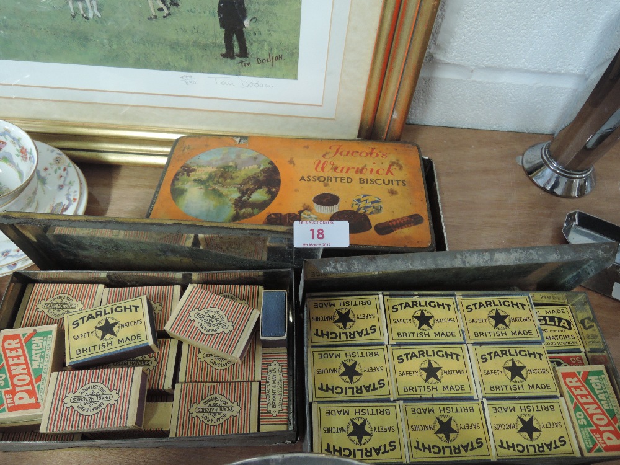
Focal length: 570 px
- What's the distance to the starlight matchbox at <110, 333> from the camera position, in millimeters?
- 355 millimeters.
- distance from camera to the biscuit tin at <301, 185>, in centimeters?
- 44.3 centimeters.
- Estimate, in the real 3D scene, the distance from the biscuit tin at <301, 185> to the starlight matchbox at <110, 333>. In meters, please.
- 0.176 meters.
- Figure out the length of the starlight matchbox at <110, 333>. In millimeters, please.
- 56 millimeters.
